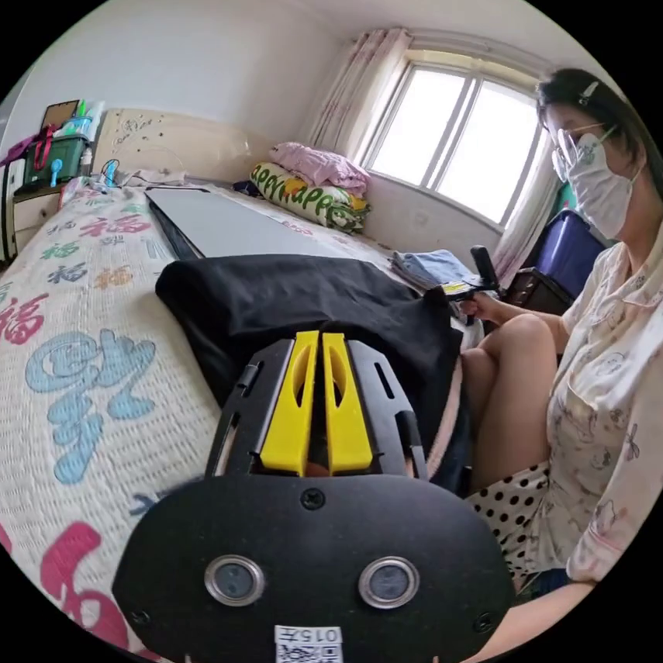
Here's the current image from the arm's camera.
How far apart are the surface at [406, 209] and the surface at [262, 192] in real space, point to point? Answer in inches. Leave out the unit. 55.4
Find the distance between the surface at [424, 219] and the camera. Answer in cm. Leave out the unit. 170.7
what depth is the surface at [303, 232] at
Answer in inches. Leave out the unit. 41.1
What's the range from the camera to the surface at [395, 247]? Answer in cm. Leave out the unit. 191.7
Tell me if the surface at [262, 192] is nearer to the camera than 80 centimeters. nope
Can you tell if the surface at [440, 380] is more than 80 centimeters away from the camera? nope
